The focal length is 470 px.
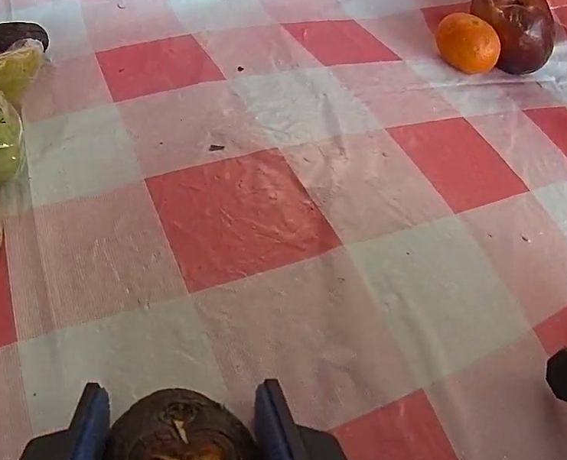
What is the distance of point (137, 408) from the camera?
0.328ft

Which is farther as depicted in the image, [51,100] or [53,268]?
[51,100]

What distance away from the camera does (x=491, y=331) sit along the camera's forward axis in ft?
0.505

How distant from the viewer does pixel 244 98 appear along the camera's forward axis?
0.217 meters

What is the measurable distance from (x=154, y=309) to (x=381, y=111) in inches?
5.89

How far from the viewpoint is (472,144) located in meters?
0.223

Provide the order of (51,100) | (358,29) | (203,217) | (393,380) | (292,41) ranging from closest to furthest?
1. (393,380)
2. (203,217)
3. (51,100)
4. (292,41)
5. (358,29)

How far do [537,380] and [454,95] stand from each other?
0.544 feet

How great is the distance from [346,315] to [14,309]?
107mm

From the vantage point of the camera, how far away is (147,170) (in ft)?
0.583

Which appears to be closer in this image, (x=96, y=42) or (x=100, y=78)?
(x=100, y=78)

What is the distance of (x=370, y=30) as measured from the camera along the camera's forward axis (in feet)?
0.949

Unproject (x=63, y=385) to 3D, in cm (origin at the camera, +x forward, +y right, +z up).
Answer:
(11.9, -6.1, -4.4)

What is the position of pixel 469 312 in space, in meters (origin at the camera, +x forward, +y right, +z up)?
(0.157, 0.067, -0.027)

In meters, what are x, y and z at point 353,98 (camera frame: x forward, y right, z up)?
(0.229, 0.036, 0.065)

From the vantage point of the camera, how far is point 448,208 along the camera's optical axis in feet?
0.620

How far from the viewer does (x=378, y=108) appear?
227 millimetres

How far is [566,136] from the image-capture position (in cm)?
25.4

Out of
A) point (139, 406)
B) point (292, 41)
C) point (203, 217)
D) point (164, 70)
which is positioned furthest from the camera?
point (292, 41)

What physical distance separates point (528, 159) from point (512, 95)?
6.7 centimetres

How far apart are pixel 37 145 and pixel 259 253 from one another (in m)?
0.108

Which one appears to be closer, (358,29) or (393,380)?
(393,380)

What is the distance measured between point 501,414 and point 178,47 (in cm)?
22.9
